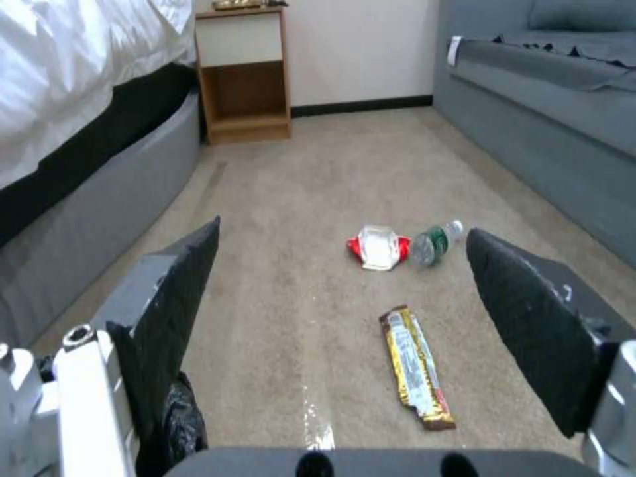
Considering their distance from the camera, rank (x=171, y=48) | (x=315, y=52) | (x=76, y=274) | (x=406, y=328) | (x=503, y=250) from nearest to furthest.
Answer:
(x=503, y=250) < (x=406, y=328) < (x=76, y=274) < (x=171, y=48) < (x=315, y=52)

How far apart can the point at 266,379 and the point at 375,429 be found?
0.197m

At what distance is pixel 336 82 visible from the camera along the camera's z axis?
179.9 cm

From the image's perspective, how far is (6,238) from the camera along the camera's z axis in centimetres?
54.3

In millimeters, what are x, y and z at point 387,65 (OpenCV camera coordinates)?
(387, -713, 1787)

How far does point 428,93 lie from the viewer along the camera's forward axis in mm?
1852

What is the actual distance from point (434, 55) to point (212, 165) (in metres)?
1.285

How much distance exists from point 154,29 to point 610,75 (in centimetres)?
125.5

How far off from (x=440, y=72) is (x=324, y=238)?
1.201 metres

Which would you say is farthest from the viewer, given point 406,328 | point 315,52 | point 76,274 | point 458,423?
point 315,52

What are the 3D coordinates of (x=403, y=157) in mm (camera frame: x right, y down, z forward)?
(351, -244, 1314)

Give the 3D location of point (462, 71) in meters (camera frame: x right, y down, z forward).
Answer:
(0.630, -0.538, 1.393)

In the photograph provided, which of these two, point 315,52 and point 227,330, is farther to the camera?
point 315,52

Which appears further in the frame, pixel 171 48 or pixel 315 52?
pixel 315 52

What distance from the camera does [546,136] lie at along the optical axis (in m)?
0.935

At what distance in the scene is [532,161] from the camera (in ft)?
3.314

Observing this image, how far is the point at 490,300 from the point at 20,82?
70.1 cm

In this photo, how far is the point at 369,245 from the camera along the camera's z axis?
0.811m

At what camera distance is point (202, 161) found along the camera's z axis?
54.80 inches

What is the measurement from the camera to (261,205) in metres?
1.062

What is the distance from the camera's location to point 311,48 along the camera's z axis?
1732mm

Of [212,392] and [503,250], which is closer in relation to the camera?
[503,250]

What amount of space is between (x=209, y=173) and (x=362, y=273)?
797mm
